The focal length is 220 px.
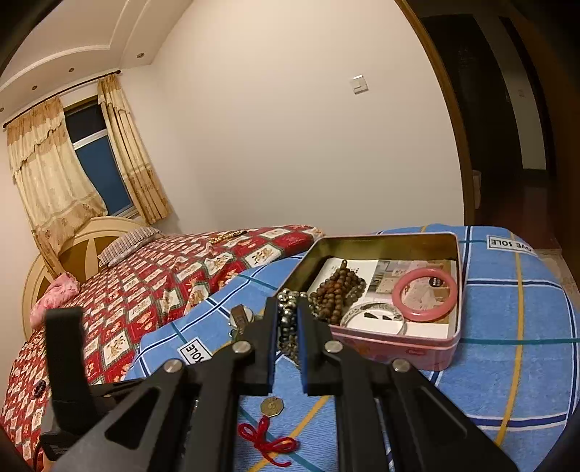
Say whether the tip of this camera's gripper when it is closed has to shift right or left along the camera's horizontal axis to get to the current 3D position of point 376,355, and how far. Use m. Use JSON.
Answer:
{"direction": "right", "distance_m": 0.080}

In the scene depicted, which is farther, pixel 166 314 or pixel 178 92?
pixel 178 92

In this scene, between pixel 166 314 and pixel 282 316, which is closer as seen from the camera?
pixel 282 316

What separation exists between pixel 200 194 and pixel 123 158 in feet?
3.140

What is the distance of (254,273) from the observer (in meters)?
0.382

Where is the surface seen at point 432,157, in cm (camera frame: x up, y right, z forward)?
(46.8, 76.5, 88.2)

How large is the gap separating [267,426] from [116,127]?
8.319 ft

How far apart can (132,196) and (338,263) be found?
2152 millimetres

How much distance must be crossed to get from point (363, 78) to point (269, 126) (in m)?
0.721

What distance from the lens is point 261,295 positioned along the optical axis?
0.328m

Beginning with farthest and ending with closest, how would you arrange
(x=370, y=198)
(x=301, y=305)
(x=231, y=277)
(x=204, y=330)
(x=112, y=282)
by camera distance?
(x=370, y=198) > (x=112, y=282) > (x=231, y=277) > (x=204, y=330) > (x=301, y=305)

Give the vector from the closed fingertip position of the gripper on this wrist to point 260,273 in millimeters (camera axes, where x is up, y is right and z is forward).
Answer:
(-7, -39, 245)

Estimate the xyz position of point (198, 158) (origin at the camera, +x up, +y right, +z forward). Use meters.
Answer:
(0.885, -0.835, 1.955)

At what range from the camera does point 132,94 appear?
5.213 ft

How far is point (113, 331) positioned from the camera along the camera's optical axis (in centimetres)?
38.1

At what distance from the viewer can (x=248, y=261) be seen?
49.2 cm

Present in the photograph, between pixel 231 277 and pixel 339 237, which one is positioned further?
pixel 231 277

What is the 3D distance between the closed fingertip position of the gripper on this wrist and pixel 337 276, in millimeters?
143

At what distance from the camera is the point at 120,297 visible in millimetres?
643

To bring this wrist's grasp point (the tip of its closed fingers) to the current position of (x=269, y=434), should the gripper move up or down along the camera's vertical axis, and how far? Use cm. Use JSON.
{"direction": "down", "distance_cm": 12.0}

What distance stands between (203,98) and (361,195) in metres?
1.529

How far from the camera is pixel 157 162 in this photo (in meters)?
1.940

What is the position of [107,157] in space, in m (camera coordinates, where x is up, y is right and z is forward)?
(0.913, -1.761, 1.572)

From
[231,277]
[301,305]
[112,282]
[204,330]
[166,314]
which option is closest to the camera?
[301,305]

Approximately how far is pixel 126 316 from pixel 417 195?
4.472ft

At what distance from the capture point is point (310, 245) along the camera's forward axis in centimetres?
56.6

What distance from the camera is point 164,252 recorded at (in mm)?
985
